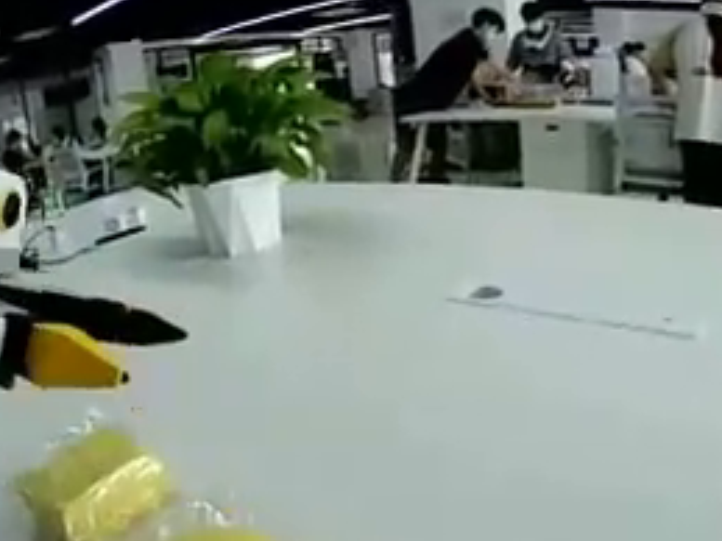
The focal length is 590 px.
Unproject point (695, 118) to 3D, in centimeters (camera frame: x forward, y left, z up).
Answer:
(224.9, -146.6, 71.9)

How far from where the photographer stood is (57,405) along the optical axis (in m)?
0.519

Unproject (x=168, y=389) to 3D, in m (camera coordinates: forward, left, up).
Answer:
(0.527, 0.183, -0.109)

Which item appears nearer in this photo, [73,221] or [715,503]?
[715,503]

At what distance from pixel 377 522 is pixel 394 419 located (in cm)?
11.8

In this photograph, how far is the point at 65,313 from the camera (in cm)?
31.9

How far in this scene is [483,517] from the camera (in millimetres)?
326

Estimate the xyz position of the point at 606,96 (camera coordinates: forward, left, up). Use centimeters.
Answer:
(485.1, -219.5, 163.4)

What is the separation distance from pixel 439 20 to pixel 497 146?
2.439m

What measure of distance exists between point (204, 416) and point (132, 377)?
5.33 inches

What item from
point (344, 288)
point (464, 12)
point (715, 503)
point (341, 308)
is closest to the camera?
point (715, 503)

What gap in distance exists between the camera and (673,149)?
2.823 meters

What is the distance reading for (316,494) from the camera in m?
0.363

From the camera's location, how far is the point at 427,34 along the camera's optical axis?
5.687 metres

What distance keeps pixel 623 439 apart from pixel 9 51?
22.836ft

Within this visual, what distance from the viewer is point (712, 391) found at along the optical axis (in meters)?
0.414

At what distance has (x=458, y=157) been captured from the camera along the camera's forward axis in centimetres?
416.7

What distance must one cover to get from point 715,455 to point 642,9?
708.1 centimetres

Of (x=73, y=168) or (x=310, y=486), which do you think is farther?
(x=73, y=168)

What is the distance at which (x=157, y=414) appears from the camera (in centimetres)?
48.7

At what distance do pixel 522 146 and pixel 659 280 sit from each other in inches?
105.11

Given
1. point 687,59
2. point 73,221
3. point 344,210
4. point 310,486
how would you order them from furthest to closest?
point 687,59 → point 73,221 → point 344,210 → point 310,486

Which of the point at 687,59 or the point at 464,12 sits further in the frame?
the point at 464,12
